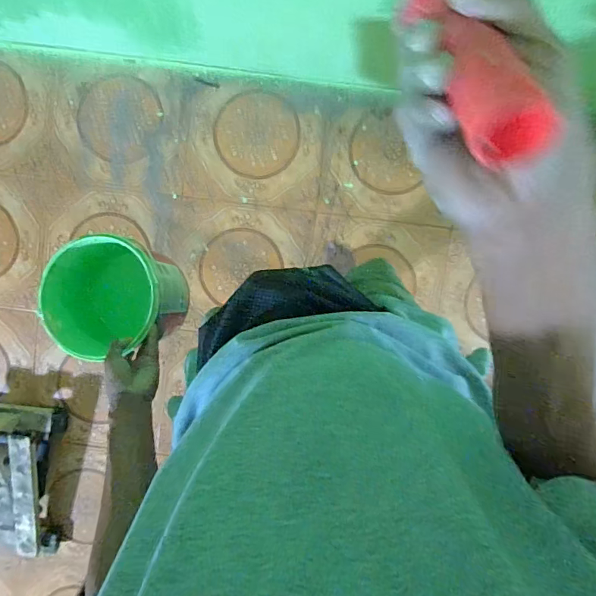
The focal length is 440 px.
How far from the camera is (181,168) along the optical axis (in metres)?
1.233

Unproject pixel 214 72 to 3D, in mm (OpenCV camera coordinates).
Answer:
(-246, -658, 1213)

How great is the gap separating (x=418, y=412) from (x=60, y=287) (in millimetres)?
553

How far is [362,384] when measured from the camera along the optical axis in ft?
1.134

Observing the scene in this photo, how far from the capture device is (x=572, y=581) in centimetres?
22.6

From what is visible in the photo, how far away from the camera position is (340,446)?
30.9 cm

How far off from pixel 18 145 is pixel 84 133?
206 mm

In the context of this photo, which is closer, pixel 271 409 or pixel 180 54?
pixel 271 409

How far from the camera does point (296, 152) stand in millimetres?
1260

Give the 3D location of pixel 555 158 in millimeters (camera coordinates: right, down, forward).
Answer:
(105, -58, 189)

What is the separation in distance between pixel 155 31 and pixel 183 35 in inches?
3.21

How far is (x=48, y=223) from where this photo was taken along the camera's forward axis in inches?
48.10

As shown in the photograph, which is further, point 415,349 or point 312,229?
point 312,229

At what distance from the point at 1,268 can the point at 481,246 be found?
1.440 meters

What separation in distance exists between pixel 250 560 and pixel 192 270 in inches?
43.99

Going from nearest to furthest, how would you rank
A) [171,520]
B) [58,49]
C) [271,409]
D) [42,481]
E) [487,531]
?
1. [487,531]
2. [171,520]
3. [271,409]
4. [58,49]
5. [42,481]

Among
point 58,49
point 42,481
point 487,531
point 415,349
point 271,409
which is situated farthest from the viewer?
point 42,481

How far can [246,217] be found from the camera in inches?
50.38

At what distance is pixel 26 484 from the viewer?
122.9 cm

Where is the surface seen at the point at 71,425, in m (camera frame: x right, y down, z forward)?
(-0.729, 0.407, 1.356)

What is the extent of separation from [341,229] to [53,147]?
89.4cm

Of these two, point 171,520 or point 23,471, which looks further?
point 23,471

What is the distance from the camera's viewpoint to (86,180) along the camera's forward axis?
1226 mm
